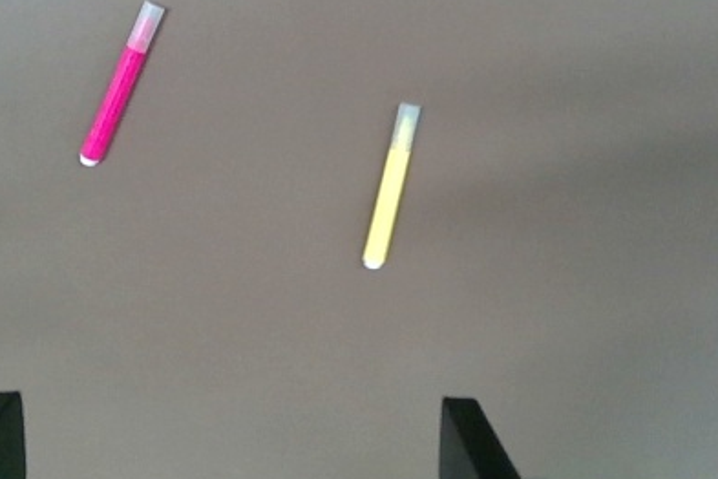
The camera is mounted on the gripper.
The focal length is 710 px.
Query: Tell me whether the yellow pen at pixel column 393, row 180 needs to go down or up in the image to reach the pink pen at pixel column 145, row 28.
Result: Up.
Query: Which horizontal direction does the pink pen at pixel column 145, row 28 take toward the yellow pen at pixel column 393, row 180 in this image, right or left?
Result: Right.
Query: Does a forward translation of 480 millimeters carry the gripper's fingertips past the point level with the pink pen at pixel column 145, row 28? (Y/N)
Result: Y.
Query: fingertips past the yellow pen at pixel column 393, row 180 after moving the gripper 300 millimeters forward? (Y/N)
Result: N.
